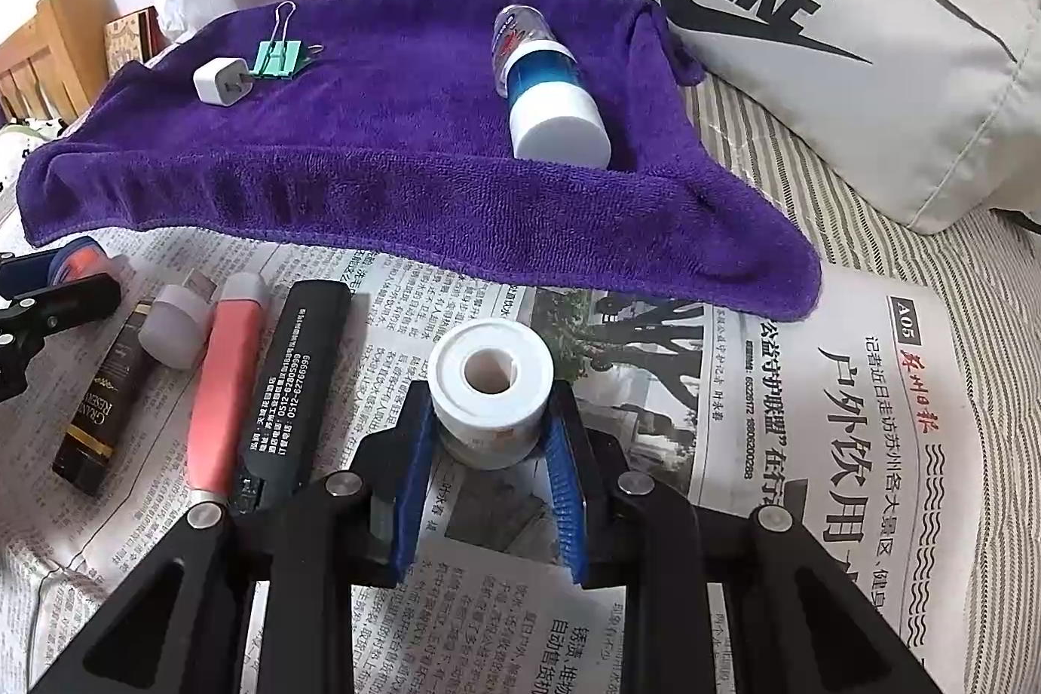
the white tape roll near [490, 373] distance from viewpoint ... 11 centimeters
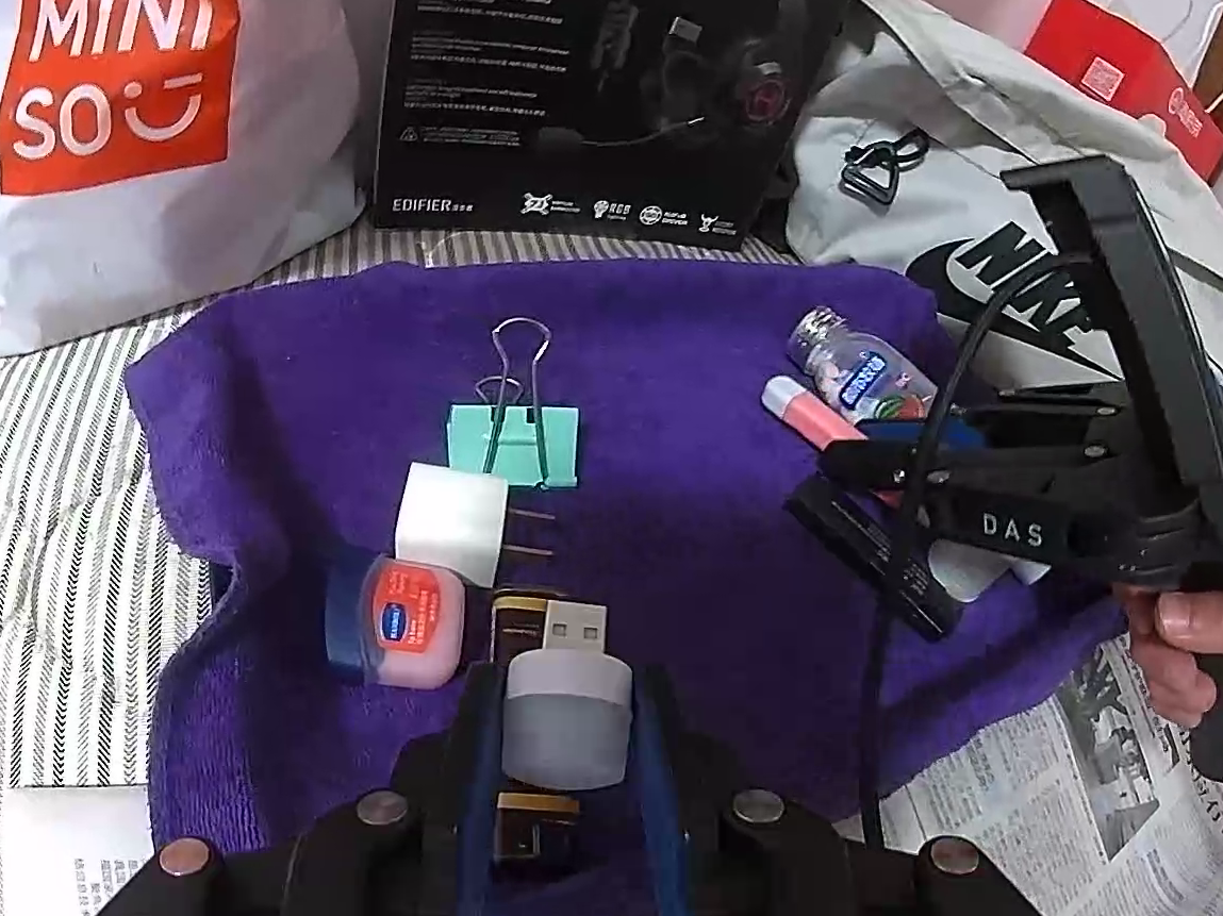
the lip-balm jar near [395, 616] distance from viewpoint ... 16 centimeters
